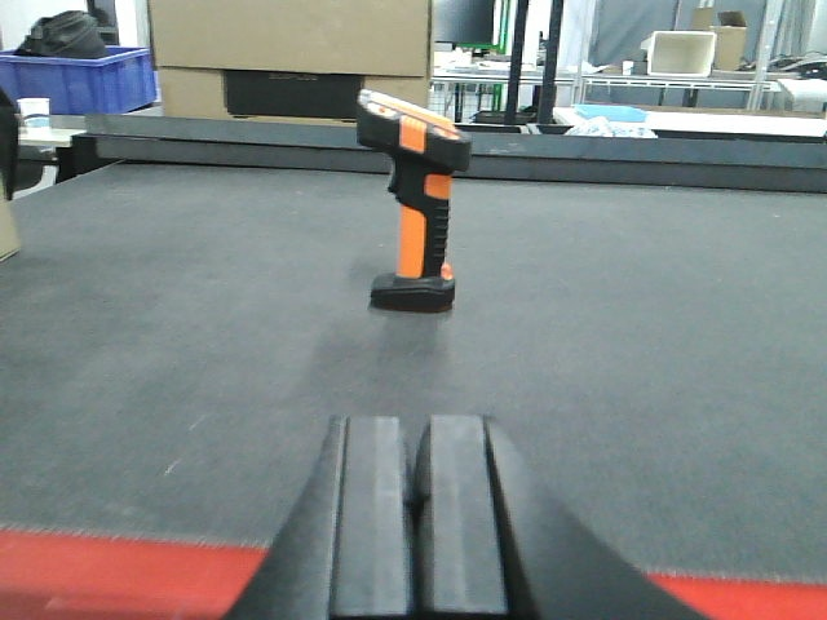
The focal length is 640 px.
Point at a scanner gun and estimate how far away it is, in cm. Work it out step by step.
Pixel: (414, 202)
Edge pixels: (414, 105), (414, 311)
Size in pixels = 311 - 105 = 206 px
True size ≈ 17.7 cm
Depth = focal length * true size / size in pixels = 640 * 17.7 / 206 = 55.0 cm
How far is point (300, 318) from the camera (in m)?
0.55
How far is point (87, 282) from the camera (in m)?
0.60
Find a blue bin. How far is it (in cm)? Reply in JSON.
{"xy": [76, 76], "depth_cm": 176.8}
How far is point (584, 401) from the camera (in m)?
0.44
